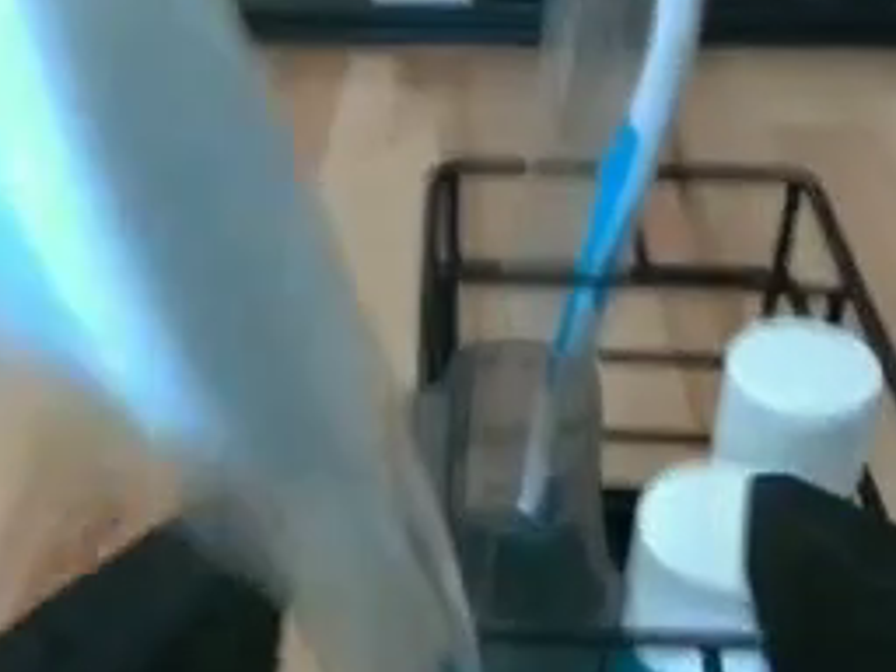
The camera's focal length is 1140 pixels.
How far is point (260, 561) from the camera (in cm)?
8.9
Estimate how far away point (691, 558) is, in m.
0.139
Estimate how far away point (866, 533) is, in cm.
9.0
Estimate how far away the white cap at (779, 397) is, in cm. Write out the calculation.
Physical size ≈ 2.2 cm
Endpoints: (723, 385), (876, 419)
Size in pixels = √((876 - 723)² + (419 - 385)²) = 157 px
Distance from the camera = focal length · physical size / size in pixels = 1140 · 2.2 / 157 = 16.0 cm
